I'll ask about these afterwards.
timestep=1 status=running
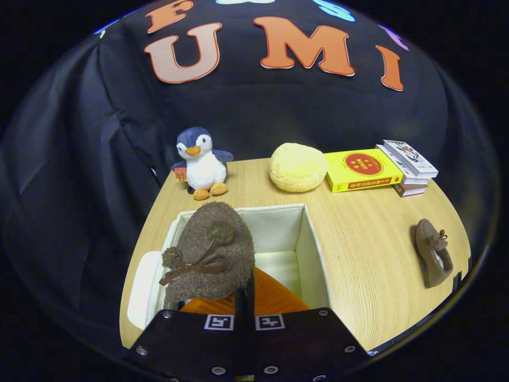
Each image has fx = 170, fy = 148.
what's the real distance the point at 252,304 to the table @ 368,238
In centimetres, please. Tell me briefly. Around 38.0 cm, point to point.
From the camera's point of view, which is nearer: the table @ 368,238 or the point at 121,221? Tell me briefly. the table @ 368,238
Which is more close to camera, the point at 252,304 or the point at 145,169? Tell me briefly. Pretty sure it's the point at 252,304.
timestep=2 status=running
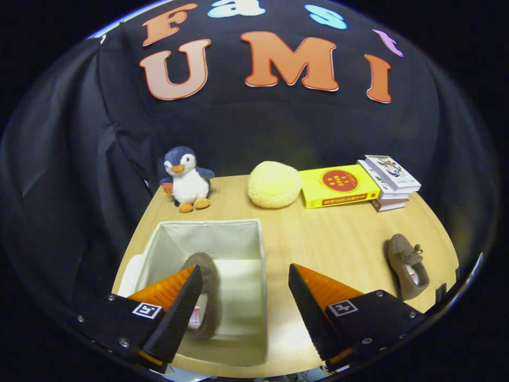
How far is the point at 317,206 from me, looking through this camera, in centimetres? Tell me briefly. Roughly 51.4 cm.
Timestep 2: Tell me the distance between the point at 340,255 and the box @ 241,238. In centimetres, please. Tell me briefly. About 26.4 cm apart.
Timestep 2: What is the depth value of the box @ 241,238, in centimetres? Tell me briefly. Roughly 30.2 cm.
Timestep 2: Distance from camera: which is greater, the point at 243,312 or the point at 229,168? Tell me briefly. The point at 229,168 is the farther one.
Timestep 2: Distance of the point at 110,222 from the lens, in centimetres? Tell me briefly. I'd estimate 63.3 cm.
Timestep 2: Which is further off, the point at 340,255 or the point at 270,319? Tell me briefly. That's the point at 340,255.
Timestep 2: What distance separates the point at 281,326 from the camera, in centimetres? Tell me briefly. Close to 23.6 cm.
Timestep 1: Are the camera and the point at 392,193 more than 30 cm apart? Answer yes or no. yes
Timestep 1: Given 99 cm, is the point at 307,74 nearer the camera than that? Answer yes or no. yes
